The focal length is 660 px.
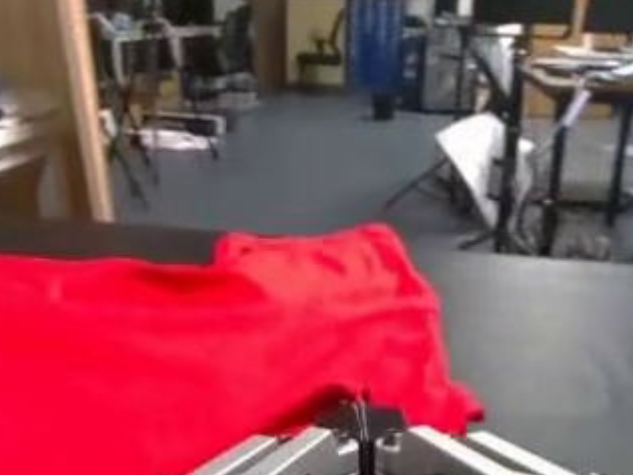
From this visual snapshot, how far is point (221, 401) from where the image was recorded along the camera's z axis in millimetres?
313

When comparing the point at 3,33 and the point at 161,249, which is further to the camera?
the point at 3,33

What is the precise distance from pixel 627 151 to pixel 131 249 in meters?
3.566

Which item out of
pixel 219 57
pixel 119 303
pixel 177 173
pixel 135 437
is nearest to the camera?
pixel 135 437

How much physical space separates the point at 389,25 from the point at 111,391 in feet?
22.701

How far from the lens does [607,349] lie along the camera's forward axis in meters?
0.373

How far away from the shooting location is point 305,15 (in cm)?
680.8

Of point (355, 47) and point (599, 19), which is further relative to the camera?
point (355, 47)

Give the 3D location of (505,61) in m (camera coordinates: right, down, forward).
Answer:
(0.991, -0.919, 3.466)

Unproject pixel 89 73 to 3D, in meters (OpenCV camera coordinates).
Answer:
(-0.358, -0.258, 1.052)

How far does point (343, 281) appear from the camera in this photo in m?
0.452

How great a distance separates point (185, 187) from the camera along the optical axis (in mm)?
3698

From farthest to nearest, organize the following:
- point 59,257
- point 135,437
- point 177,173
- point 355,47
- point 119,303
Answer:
point 355,47
point 177,173
point 59,257
point 119,303
point 135,437

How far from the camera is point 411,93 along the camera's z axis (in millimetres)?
6234

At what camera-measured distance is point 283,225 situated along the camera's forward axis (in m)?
3.065

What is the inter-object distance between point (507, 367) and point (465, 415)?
2.59 inches

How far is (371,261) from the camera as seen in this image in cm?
48.2

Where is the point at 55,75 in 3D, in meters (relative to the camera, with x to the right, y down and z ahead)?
(-0.558, -0.345, 1.425)

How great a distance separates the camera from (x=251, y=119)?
18.414ft

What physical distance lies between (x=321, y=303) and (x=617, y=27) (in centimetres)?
352.1

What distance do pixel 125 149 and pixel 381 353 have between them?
13.731 ft

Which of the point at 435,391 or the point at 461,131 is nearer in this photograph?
the point at 435,391

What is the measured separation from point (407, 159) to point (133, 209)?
182.7cm
